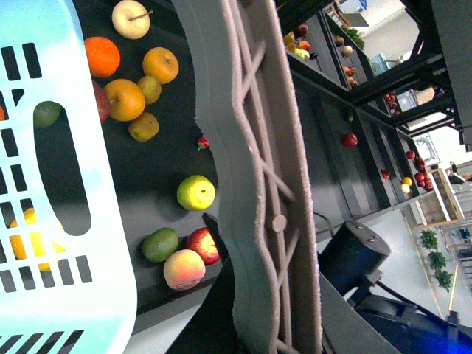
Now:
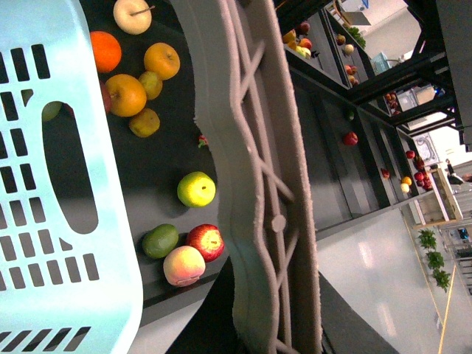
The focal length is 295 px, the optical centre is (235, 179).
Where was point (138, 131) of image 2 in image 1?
[137, 135]
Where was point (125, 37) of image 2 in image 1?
[124, 43]
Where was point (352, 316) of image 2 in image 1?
on the gripper
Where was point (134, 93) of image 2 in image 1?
[133, 97]
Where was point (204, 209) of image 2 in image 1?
[204, 212]
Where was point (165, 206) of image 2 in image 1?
[165, 210]
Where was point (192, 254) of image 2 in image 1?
[192, 257]
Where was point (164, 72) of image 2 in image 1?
[163, 76]
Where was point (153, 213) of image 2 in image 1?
[152, 217]
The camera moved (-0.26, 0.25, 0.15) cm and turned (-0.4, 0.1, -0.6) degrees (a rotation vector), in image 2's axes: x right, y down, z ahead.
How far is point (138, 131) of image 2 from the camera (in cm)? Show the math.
Same point in image 1: (137, 135)
Lens distortion: small
With the camera's turn undone = (137, 135) rotated by (0.4, -0.1, 0.6) degrees = (137, 132)
Parallax in x = 137 - 138 = -1 px, too small to triangulate
Depth by eye ≈ 59.9 cm
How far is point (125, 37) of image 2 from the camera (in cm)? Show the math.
Same point in image 1: (124, 43)
Lens distortion: small
With the camera's turn undone = (124, 43) rotated by (0.4, -0.1, 0.6) degrees = (124, 39)
Parallax in y = 39 - 37 = 2 px, too small to triangulate
Depth by eye ≈ 67.0 cm
